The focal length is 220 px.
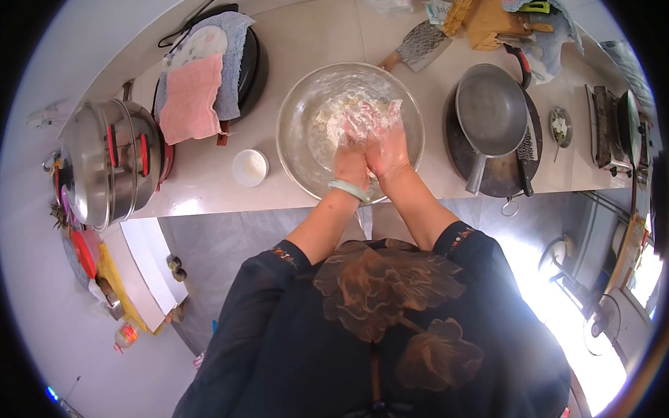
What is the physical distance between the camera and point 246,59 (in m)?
0.344

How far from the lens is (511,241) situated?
1.116 metres

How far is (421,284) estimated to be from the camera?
21.6cm

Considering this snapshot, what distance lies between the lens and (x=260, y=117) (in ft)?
1.659

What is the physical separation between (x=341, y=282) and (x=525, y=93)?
2.159 feet

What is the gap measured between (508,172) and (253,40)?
679 millimetres

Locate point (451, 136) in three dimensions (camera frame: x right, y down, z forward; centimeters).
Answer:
(27.1, -16.7, 44.0)

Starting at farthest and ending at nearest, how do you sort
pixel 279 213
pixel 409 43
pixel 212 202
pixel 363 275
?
pixel 279 213, pixel 212 202, pixel 409 43, pixel 363 275

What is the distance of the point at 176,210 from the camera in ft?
2.041

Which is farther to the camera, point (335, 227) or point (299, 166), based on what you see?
point (299, 166)

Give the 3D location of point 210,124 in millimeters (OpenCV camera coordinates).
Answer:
(-243, -166, 361)

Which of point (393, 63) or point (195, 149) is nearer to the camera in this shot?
point (393, 63)

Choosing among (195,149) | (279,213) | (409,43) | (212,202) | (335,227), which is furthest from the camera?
(279,213)

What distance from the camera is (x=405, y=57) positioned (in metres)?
0.415

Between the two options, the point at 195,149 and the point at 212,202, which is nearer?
the point at 195,149

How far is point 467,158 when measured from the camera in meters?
0.446

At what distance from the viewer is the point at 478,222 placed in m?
1.110

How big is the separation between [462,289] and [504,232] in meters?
1.291

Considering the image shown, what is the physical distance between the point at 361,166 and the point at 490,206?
115.8cm

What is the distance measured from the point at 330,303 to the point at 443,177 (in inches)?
18.62

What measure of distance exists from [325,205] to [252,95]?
0.313m

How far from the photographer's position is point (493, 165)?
0.435 m

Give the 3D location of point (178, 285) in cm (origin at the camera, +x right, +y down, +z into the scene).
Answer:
(-131.4, 65.3, 143.4)
